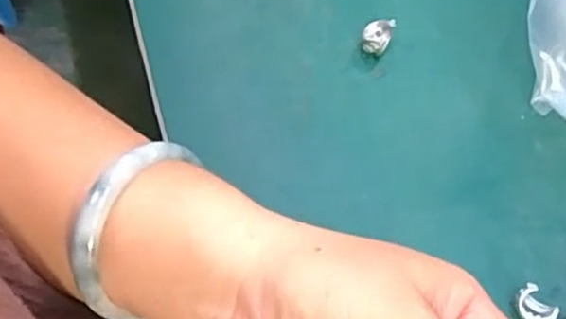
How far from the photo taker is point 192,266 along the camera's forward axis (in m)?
0.22

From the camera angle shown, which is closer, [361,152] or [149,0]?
[361,152]

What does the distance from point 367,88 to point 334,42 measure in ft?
0.10

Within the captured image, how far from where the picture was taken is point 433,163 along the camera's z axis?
318 millimetres

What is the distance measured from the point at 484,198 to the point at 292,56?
11.8 centimetres

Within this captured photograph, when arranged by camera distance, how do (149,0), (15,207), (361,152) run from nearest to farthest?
1. (15,207)
2. (361,152)
3. (149,0)

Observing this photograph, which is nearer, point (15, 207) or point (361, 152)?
point (15, 207)

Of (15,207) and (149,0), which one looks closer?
(15,207)

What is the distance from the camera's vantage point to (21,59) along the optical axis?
283 millimetres

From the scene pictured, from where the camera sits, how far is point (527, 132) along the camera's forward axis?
33.0cm

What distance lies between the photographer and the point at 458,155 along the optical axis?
0.32 meters

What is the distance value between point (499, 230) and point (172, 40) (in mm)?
186

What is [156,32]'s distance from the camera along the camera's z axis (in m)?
0.36

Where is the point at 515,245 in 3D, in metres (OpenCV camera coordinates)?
(0.105, 0.039, 0.299)

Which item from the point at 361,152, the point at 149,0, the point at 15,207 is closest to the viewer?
the point at 15,207

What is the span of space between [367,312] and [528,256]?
138 mm

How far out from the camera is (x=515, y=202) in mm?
310

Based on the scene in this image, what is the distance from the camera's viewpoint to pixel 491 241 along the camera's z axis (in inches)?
11.81

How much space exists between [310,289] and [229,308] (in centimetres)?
3.4

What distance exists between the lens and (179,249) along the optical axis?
0.726 ft

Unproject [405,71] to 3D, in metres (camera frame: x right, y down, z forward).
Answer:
(0.062, -0.043, 0.346)

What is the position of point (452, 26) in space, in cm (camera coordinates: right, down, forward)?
(9.0, -6.9, 36.3)

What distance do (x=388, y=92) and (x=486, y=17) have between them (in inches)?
3.02
